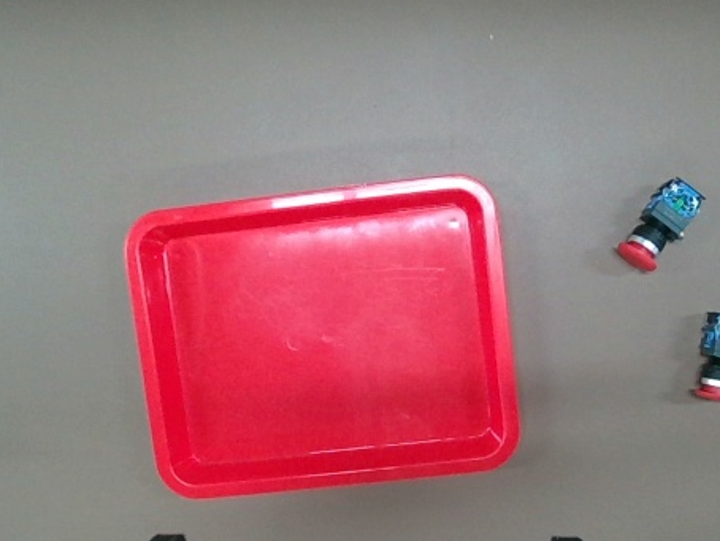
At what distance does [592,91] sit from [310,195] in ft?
0.884

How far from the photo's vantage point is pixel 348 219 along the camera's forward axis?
571 millimetres

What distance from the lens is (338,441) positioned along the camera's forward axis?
57.3cm

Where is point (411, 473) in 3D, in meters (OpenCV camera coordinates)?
(0.046, 0.182, 0.537)

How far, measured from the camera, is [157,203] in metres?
0.593

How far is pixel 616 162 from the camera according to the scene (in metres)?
0.547

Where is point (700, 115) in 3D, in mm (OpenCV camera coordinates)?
(306, -140, 538)

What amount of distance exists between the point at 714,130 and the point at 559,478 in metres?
0.348

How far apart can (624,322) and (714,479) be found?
0.567 ft

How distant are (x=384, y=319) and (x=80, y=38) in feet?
1.246

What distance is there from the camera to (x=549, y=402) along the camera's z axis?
1.814ft

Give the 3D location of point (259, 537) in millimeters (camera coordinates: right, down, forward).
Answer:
(-97, 258, 584)

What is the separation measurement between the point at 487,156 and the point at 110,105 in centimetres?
35.0

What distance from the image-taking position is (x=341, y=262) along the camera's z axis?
572 mm

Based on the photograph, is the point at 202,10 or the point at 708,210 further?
the point at 202,10

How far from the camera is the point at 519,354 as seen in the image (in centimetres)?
55.6

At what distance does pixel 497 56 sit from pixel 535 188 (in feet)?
0.401

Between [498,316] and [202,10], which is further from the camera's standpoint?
[202,10]

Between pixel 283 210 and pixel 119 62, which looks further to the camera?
pixel 119 62

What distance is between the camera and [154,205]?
0.593 m

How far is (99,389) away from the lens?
0.600 metres
